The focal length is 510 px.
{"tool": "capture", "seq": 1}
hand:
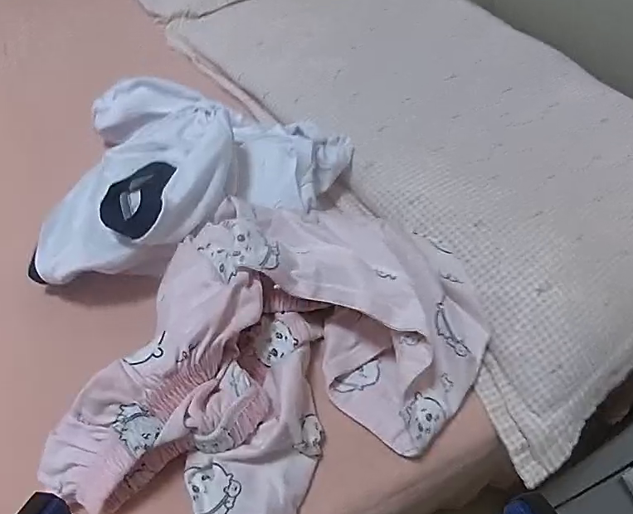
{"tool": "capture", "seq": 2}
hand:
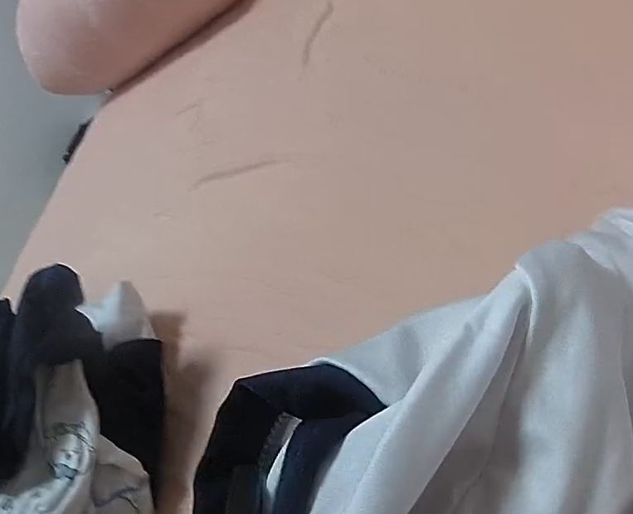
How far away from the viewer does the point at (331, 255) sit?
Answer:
35.2 cm
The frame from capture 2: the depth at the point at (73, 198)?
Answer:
90.3 cm
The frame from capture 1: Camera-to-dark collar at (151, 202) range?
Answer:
34.5 cm
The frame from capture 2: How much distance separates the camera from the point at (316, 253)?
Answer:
36.3 cm
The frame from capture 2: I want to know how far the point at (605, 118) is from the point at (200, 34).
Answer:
85.9 cm
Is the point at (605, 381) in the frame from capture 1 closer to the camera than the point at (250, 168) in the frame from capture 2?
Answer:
Yes
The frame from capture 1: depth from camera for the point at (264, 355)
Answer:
31.7 cm
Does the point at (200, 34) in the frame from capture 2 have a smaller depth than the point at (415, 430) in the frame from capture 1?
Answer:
No
